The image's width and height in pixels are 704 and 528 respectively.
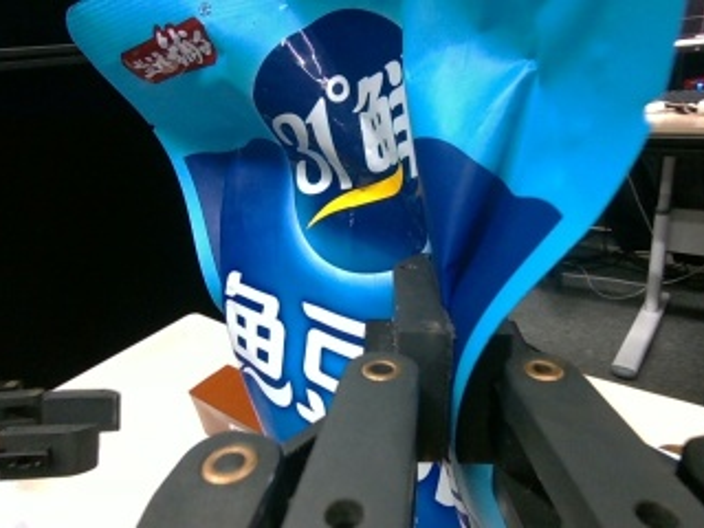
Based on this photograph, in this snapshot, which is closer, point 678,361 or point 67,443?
point 67,443

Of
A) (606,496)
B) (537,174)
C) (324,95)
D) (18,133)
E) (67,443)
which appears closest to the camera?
(606,496)

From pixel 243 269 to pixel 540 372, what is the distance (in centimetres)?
10.7

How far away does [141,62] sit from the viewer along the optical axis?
143 mm

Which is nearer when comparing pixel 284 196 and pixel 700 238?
pixel 284 196

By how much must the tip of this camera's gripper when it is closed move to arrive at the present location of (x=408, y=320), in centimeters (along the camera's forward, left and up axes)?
(-3.4, 0.9, -0.3)

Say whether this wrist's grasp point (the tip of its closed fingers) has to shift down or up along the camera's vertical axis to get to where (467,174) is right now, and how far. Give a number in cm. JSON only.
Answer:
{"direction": "up", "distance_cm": 2.1}

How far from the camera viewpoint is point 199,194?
0.527ft

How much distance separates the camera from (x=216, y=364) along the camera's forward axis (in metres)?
0.559

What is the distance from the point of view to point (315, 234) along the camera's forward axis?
13.7 centimetres

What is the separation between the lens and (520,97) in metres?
0.069

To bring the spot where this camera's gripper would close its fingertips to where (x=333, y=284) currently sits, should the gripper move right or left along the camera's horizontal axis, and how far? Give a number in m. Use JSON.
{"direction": "left", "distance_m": 0.024}

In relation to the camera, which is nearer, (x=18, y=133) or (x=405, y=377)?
(x=405, y=377)

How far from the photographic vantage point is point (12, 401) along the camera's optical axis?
0.915 feet

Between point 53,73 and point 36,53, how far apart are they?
47mm

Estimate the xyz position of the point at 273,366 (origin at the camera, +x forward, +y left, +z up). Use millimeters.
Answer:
(158, 25, -33)

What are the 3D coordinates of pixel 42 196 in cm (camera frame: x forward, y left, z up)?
(112.3, 68.5, 15.0)

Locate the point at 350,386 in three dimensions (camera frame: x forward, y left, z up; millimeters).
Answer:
(66, 0, -17)

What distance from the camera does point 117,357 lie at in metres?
0.487

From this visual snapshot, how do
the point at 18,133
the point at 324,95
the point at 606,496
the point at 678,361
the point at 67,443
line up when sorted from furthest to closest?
1. the point at 678,361
2. the point at 18,133
3. the point at 67,443
4. the point at 324,95
5. the point at 606,496

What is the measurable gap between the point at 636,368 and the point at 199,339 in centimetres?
127.2

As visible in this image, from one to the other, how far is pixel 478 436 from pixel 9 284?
1253 millimetres

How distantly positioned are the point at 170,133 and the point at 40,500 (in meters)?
0.437

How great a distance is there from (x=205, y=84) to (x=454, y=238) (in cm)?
9.9

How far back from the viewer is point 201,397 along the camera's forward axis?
44.9cm

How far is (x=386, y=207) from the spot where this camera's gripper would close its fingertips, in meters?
0.024

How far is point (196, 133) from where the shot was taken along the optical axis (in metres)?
0.148
